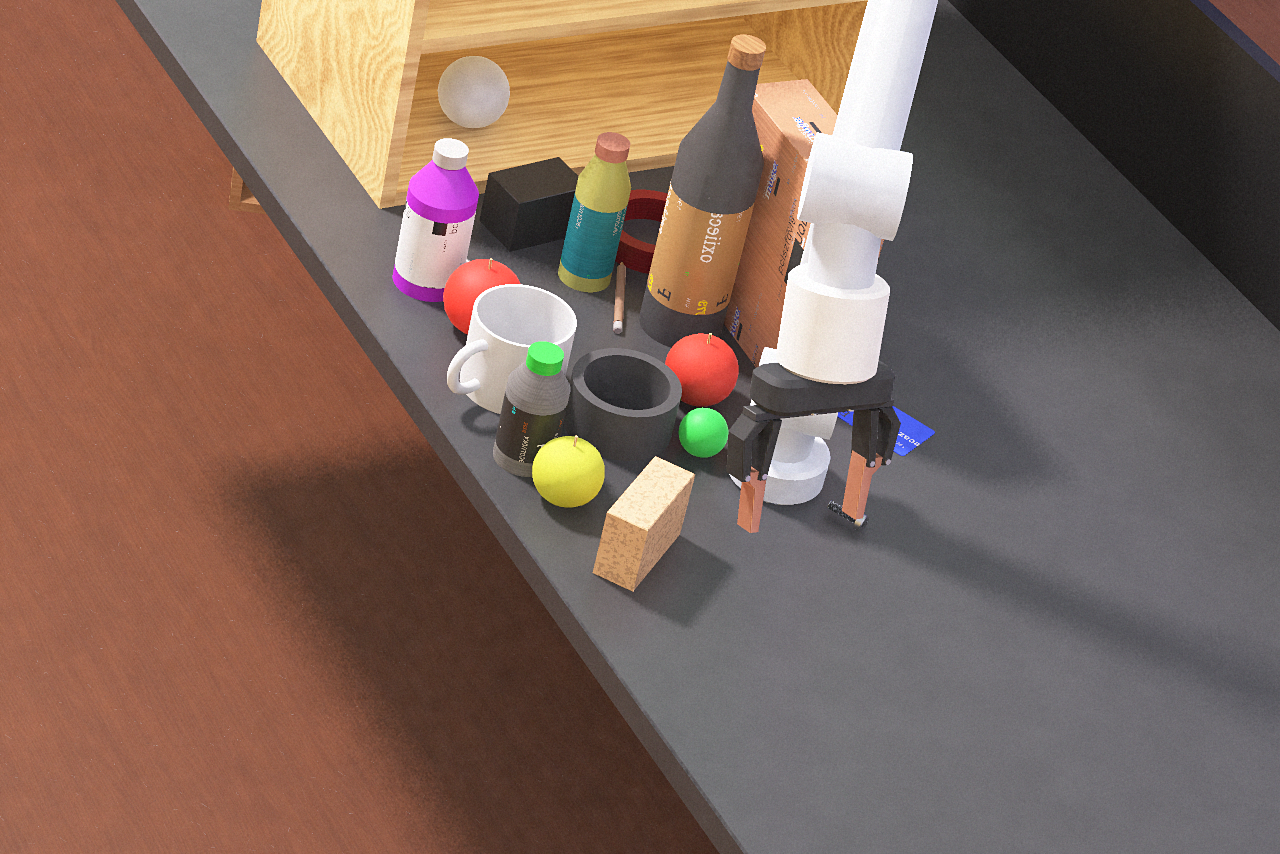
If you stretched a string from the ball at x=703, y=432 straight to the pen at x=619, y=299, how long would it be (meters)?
0.22 metres.
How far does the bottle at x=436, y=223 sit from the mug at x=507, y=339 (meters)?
0.12 metres.
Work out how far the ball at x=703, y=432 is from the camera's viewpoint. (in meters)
2.90 metres.
